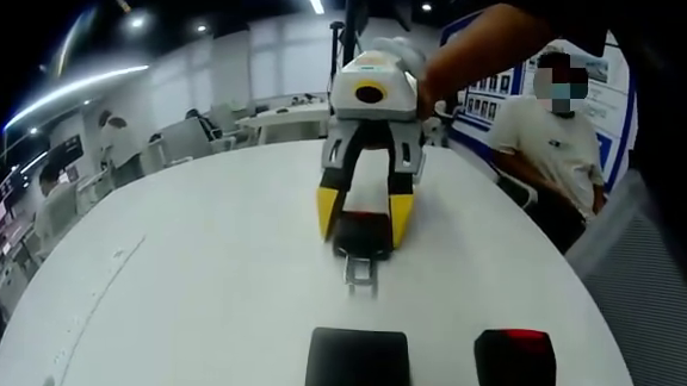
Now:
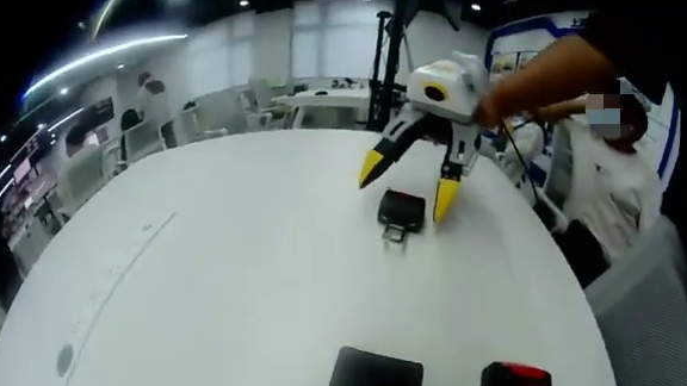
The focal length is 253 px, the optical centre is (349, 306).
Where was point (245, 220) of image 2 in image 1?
[213, 233]
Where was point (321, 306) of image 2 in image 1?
[294, 301]
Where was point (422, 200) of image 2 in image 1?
moved
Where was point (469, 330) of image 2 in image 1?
[451, 304]
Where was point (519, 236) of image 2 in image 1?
[489, 214]
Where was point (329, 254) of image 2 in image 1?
[298, 251]
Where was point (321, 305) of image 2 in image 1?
[294, 300]
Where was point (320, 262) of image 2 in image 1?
[289, 260]
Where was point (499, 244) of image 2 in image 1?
[469, 223]
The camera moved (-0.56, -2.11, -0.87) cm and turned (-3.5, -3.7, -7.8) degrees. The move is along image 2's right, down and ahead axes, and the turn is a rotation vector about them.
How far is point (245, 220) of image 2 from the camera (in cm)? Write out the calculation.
Same point in image 1: (213, 233)
Lens distortion: too large to triangulate
Depth by eye ≈ 28.1 cm
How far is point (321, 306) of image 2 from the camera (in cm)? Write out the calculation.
Same point in image 1: (294, 301)
Lens distortion: small
Without the rotation = (294, 301) rotated by (3.5, 3.7, 7.8) degrees = (313, 279)
Parallax in y = 279 - 306 = -27 px
Pixels from centre = 279 - 306 = -27 px
Depth = (focal length · move down - pixels from centre · move ahead) / parallax = (253 · (-2.11) - (-27) · (-0.87)) / (-27) = (-533.83 - 23.49) / (-27) = -557.32 / (-27) = 20.6 cm
